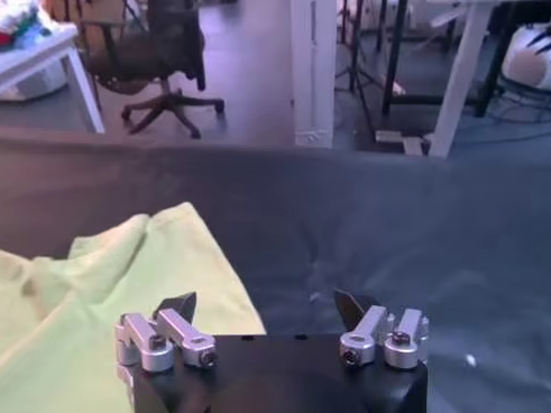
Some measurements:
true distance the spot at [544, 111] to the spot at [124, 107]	241 cm.
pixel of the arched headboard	Not visible.
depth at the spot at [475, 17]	108 cm.
